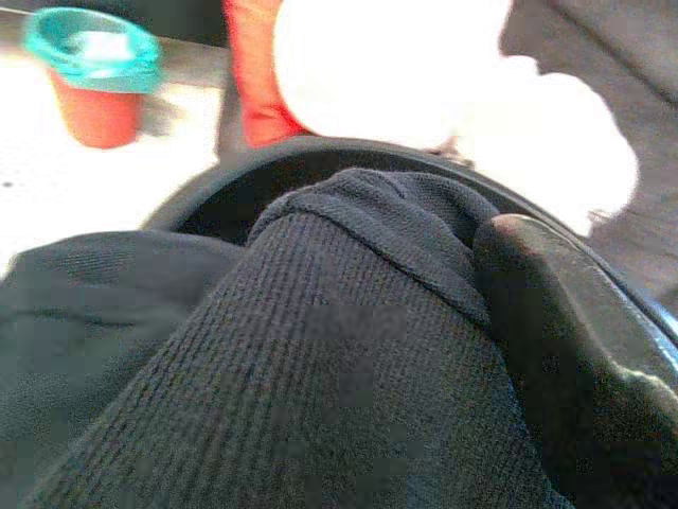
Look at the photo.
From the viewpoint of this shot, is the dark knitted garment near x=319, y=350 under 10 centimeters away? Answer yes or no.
Yes

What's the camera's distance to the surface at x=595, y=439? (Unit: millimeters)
59 millimeters

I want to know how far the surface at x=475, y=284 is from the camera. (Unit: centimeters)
9.5 centimeters

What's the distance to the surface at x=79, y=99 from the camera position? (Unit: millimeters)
941 millimeters

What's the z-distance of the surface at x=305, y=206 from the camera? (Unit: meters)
0.085 meters

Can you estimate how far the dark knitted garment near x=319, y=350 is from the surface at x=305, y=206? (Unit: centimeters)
3.0 centimeters

